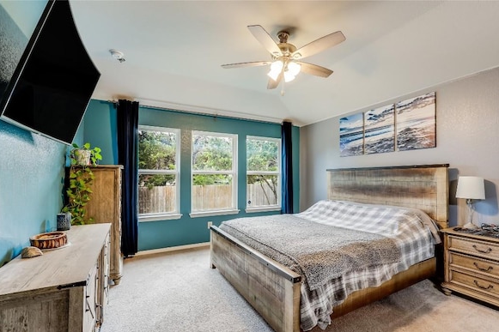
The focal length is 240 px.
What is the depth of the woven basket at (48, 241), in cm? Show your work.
Opposite edges: (30, 243), (67, 238)
Real size: about 24.7 cm
Size in the image = sqrt((67 - 30)^2 + (243 - 238)^2) = 37 px
Distance from the camera = focal length * real size / size in the image = 240 * 24.7 / 37 = 160.2 cm
